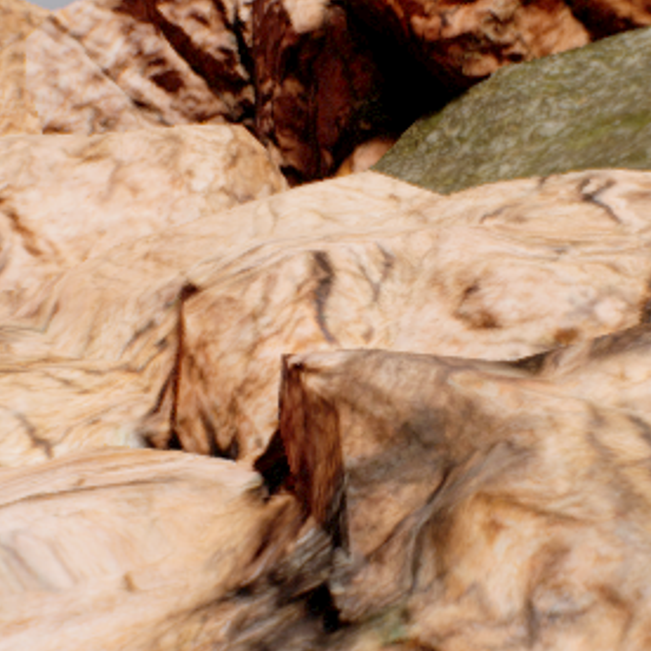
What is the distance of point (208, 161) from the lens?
30286 millimetres

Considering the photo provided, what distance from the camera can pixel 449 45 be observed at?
35807mm

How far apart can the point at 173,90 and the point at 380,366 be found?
55.9 meters

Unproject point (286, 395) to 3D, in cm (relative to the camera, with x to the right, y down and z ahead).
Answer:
(-47, 92, 1024)

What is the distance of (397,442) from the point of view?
8.42 m

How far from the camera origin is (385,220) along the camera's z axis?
61.7 feet

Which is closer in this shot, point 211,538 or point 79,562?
point 79,562

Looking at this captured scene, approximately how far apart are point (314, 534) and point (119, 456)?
5.61 m

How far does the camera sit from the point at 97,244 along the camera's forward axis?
29.4 meters

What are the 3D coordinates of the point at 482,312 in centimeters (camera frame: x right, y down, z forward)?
(246, -21, 1142)

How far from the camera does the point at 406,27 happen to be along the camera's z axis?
38.1 meters

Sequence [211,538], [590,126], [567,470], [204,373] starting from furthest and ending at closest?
[590,126], [204,373], [211,538], [567,470]

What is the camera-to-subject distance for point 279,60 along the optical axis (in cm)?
4507

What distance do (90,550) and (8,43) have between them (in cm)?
6636

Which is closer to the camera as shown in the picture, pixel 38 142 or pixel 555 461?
pixel 555 461

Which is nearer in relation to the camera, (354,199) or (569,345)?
(569,345)

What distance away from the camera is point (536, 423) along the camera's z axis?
7.74m

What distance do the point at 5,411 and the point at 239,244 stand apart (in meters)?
6.43

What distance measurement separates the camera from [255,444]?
11.9 meters

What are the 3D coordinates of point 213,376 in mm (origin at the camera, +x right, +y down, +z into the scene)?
(-1786, 828, 12826)

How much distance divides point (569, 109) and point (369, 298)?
2050 centimetres

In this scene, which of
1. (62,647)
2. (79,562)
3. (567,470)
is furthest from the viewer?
(79,562)

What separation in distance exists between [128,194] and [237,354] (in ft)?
62.7
